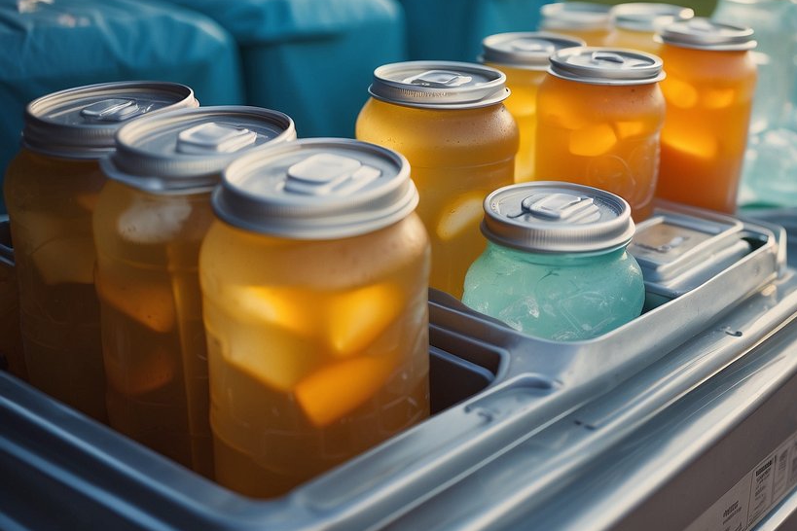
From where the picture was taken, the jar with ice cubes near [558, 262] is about 62.8 centimetres away.
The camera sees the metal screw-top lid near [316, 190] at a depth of 54.6 centimetres.
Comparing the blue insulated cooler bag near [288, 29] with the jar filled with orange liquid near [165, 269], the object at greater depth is the blue insulated cooler bag.
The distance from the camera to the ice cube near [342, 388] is 56.7 centimetres.
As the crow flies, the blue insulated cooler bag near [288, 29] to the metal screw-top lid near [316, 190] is 53.2 centimetres.
